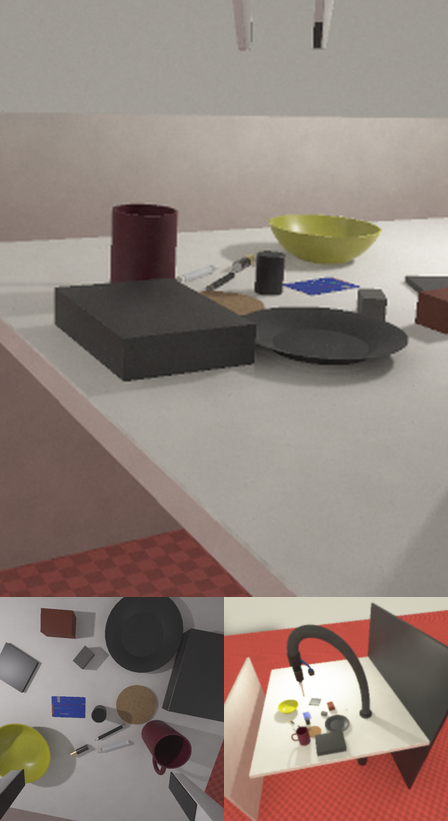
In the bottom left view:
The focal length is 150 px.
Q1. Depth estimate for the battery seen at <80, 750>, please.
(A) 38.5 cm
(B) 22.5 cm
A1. (A)

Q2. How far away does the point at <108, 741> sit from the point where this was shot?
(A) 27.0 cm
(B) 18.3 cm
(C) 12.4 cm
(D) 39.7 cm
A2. (D)

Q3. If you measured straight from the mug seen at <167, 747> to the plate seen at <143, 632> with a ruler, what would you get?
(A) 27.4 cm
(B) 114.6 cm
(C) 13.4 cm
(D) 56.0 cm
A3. (A)

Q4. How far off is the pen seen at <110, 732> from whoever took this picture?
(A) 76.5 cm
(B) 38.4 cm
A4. (B)

